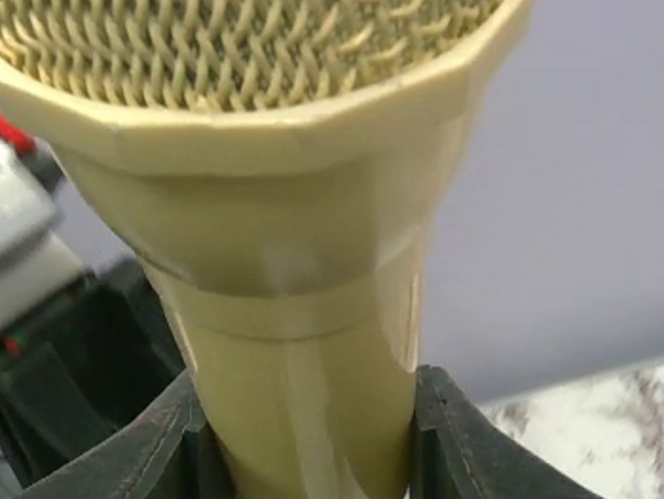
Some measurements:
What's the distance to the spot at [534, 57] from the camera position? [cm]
59.0 cm
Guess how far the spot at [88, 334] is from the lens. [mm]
287 mm
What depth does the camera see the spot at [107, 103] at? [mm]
71 mm
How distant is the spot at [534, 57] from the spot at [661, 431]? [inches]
13.2 in
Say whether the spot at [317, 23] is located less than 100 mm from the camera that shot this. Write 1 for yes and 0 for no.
1
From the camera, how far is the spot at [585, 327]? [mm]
723 mm
